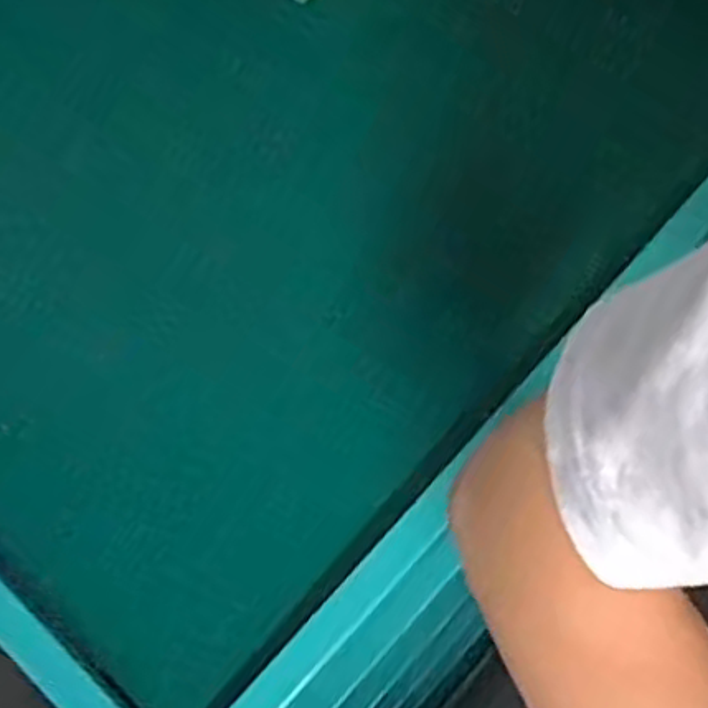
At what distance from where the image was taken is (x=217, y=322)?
61.5 centimetres

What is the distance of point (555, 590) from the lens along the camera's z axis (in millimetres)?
328

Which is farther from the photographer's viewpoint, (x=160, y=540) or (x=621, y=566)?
(x=160, y=540)

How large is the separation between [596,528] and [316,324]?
0.353m

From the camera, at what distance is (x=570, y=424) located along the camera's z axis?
11.28 inches

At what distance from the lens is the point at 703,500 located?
24.1 centimetres

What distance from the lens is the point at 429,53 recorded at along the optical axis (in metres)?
0.627

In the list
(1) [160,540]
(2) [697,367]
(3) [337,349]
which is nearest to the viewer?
(2) [697,367]

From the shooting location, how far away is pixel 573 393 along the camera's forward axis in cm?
28.7

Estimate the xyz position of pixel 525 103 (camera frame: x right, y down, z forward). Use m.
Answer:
(0.111, -0.160, 0.617)

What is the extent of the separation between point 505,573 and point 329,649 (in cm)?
23.0

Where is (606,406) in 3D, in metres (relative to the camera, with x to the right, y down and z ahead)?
(0.072, 0.015, 0.271)

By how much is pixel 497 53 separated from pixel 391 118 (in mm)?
79

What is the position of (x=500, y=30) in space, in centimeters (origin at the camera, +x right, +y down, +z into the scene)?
(9.5, -20.7, 62.2)

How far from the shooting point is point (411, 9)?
628 millimetres

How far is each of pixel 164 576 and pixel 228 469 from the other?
2.86 inches

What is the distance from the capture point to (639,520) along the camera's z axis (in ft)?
0.884

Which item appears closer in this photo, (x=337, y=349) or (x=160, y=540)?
(x=160, y=540)

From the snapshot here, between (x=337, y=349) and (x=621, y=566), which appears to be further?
(x=337, y=349)

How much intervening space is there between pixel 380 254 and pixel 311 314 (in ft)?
0.189

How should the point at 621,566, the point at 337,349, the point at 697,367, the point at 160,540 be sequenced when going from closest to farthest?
the point at 697,367, the point at 621,566, the point at 160,540, the point at 337,349

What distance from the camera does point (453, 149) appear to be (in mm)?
624

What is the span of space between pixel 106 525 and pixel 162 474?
1.63 inches
